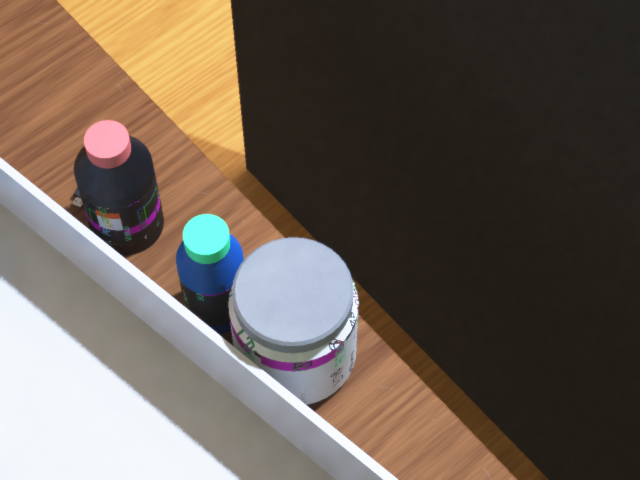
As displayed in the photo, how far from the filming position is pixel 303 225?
1824mm

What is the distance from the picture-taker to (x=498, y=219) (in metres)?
1.360

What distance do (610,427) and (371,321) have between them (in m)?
0.404

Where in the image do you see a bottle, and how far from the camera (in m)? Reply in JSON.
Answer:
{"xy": [208, 269], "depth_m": 0.957}

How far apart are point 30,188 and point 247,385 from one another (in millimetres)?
203

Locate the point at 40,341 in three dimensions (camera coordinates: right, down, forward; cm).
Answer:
(-19.6, 7.1, 102.6)

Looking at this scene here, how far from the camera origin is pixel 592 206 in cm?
120.1

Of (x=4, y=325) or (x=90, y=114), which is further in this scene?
(x=90, y=114)

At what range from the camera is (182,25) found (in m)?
1.979

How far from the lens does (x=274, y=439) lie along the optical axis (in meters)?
0.990

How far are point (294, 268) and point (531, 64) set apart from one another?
31.0 cm

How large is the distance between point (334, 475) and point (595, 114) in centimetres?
35.0

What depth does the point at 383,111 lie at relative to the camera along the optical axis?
4.663ft

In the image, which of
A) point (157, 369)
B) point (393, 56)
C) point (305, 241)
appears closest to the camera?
point (305, 241)

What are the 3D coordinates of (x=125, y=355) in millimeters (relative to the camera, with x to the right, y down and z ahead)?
(-136, 81, 1020)

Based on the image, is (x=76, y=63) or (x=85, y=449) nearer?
(x=85, y=449)

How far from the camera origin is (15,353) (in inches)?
40.21

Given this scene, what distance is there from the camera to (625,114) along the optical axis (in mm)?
1077
